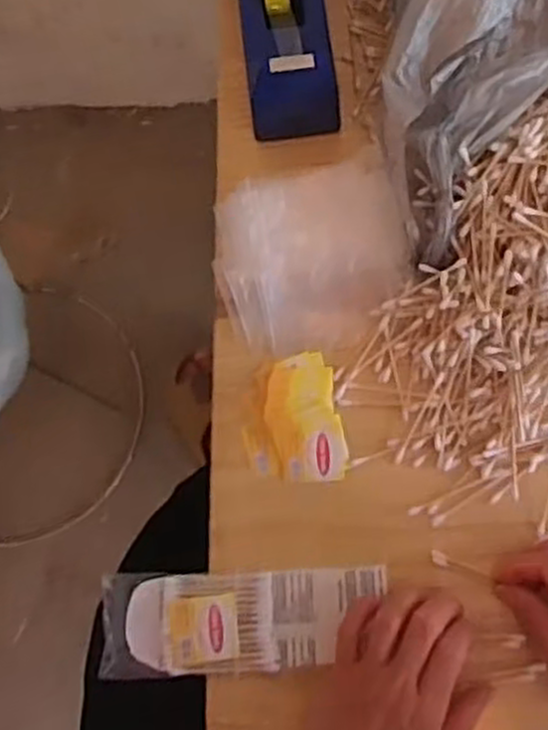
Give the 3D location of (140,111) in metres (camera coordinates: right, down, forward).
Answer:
(-0.202, -0.382, 1.168)

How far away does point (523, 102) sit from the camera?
519mm

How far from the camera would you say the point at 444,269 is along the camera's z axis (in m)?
0.544

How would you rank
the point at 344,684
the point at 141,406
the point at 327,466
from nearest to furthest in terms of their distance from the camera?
the point at 344,684
the point at 327,466
the point at 141,406

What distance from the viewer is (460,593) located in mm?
546

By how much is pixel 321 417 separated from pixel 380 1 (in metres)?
0.349

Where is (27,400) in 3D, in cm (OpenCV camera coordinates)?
(-32.0, 4.2, 106.6)

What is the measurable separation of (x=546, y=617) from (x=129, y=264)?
785 millimetres

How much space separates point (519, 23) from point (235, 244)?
257 millimetres

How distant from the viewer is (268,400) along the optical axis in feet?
1.905

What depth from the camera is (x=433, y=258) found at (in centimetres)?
54.4

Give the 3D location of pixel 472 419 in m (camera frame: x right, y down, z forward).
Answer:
(0.140, 0.037, 0.562)

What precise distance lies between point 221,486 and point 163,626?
0.312 feet

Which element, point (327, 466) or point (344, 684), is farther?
point (327, 466)

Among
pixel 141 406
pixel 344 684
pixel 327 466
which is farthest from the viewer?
pixel 141 406

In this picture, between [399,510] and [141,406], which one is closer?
[399,510]

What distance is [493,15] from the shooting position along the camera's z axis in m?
0.500

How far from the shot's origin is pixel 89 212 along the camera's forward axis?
1133mm

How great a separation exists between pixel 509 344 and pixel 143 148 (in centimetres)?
77.3

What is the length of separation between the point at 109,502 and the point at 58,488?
7.5 cm

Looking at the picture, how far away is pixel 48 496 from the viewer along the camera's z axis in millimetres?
1099

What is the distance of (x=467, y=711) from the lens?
0.522 m
